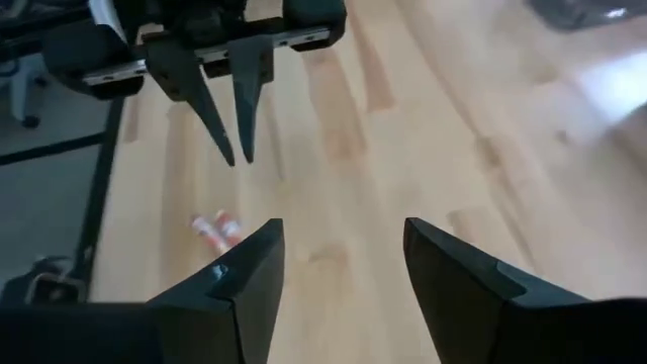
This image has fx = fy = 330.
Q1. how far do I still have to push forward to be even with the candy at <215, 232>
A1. 16.1 cm from the fingertips.

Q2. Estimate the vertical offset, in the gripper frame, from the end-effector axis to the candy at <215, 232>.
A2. Move the gripper 9.0 cm down.

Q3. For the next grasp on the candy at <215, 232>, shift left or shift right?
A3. Easy: left.

